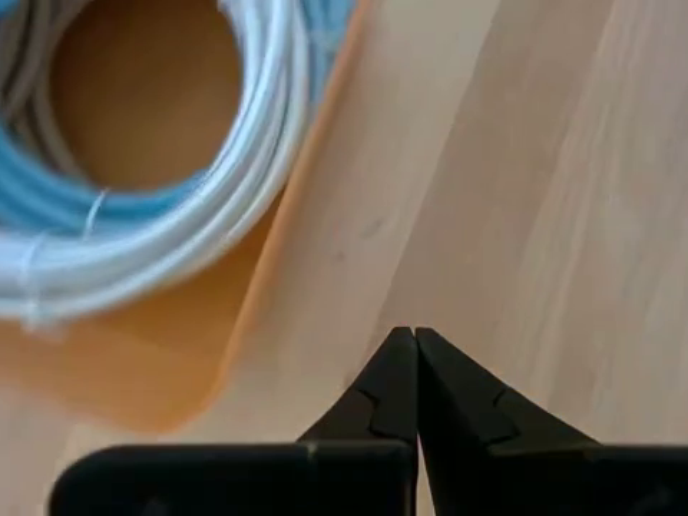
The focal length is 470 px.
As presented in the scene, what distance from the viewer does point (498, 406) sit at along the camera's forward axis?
67 millimetres

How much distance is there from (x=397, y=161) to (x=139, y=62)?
11.5cm

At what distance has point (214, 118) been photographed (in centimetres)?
19.6

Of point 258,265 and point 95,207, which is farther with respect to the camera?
point 258,265

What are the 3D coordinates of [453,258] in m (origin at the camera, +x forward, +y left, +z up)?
(0.192, -0.046, 0.000)

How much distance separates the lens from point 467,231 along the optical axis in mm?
193

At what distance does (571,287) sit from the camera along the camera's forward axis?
19.1cm

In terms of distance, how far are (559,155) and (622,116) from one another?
0.035 metres

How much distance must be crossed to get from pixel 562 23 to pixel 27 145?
228 mm

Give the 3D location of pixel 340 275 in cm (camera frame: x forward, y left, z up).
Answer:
(19.1, 0.1, -0.7)

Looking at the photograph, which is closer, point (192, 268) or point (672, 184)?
point (192, 268)

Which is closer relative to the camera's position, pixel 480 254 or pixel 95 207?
pixel 95 207

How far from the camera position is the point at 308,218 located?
0.193m

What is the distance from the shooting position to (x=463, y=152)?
0.644 feet

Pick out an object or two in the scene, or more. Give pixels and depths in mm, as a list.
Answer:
- orange tray [192,330]: 188 mm

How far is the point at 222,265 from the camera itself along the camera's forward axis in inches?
7.47

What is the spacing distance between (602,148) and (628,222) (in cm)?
3.4

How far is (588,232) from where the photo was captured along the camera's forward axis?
19.3 cm
